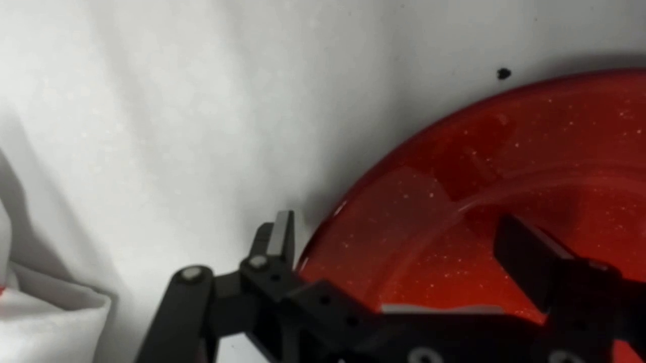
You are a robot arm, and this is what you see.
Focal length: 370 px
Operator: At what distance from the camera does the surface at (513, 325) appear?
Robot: 0.093 m.
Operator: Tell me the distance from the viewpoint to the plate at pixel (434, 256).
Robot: 0.165 m.
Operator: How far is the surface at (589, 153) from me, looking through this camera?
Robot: 0.145 m.
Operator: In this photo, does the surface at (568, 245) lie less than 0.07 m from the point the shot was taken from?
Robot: Nope.
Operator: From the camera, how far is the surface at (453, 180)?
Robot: 0.154 m.
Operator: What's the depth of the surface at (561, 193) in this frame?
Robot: 0.152 m.
